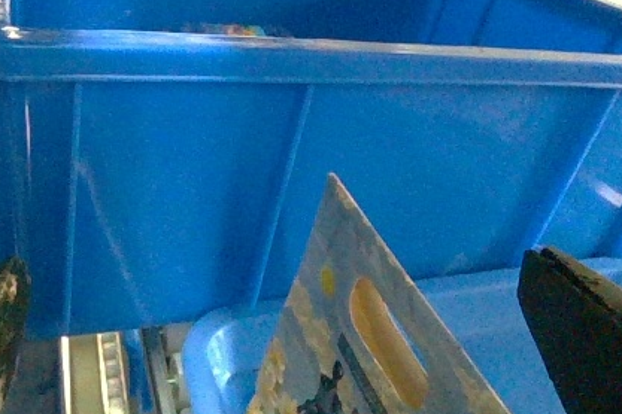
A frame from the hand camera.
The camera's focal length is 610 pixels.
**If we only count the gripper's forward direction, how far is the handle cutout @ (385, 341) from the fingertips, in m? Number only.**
0.050

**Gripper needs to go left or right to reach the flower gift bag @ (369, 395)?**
right

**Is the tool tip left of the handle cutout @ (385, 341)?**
yes

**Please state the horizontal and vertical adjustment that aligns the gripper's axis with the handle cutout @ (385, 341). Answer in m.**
0.039 to the right, 0.075 down

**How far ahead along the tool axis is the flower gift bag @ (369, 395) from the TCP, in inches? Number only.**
1.8

